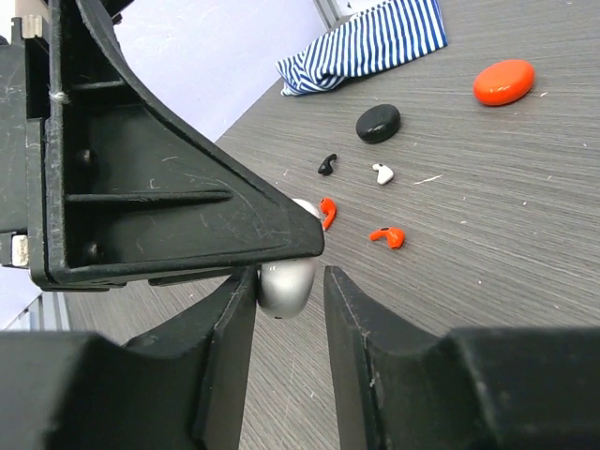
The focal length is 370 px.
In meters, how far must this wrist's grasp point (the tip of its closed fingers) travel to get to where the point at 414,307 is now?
0.141

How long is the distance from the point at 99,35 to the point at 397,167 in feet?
0.953

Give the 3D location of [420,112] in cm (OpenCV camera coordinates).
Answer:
(13.4, -12.4, 39.1)

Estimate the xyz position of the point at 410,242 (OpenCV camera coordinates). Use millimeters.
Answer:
(92, 10, 293)

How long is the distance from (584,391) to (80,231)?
0.383 feet

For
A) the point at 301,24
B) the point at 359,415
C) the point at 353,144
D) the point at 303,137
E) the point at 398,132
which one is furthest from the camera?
the point at 301,24

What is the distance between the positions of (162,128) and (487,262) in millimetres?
222

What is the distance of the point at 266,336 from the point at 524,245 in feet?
0.669

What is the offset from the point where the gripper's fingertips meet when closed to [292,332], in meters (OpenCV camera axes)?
(0.000, 0.066, 0.148)

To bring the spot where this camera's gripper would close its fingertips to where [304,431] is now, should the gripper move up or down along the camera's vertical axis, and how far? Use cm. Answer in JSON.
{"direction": "down", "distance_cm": 11.6}

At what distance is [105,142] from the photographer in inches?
4.69

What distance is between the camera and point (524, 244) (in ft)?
0.796

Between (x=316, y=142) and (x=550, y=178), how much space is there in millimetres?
265

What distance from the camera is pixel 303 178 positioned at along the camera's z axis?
0.428 metres

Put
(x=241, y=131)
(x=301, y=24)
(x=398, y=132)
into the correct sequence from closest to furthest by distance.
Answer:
(x=398, y=132) → (x=241, y=131) → (x=301, y=24)

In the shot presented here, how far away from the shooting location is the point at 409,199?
1.057 feet

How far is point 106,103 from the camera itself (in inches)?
4.71

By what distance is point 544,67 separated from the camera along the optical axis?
13.25 inches

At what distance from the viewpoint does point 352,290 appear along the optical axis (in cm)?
11.2

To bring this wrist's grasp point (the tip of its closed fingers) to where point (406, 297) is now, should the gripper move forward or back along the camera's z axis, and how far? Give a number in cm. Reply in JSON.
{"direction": "forward", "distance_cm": 11.4}

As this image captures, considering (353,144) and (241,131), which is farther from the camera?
(241,131)

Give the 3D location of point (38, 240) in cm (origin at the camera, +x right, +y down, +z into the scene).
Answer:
(-7.0, 0.3, 9.9)

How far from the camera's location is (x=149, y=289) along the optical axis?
17.90 inches

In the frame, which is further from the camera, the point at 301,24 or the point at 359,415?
the point at 301,24

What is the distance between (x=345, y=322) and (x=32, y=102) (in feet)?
0.378

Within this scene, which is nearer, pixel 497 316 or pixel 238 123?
pixel 497 316

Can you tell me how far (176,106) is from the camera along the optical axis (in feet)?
2.132
